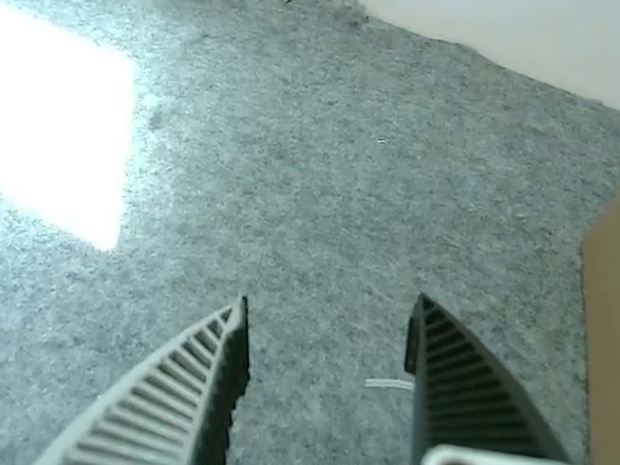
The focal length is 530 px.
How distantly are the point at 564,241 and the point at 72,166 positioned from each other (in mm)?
332

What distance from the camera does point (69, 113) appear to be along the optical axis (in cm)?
37.7

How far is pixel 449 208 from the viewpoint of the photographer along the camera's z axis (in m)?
0.372

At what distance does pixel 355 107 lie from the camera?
0.420 metres

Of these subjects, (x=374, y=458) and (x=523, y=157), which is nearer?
(x=374, y=458)

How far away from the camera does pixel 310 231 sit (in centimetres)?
34.1

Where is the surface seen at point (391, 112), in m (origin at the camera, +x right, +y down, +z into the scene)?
(0.065, -0.095, 0.424)

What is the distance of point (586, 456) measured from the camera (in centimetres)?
28.4

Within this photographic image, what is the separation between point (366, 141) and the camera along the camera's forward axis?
398 millimetres

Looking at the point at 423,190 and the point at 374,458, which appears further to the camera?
the point at 423,190

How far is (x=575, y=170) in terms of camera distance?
414 mm

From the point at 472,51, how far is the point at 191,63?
0.827 feet

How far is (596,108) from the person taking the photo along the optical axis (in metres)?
0.466

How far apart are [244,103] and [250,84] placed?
2.2cm

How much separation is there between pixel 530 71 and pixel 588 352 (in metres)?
0.312

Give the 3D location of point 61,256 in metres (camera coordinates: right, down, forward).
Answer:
(-0.141, 0.014, 0.305)

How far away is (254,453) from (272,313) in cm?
7.5

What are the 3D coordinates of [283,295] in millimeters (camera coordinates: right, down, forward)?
(-15, 37, 309)

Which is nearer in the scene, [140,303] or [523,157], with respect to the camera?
[140,303]

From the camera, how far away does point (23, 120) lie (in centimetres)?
36.8

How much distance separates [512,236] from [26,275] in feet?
0.988
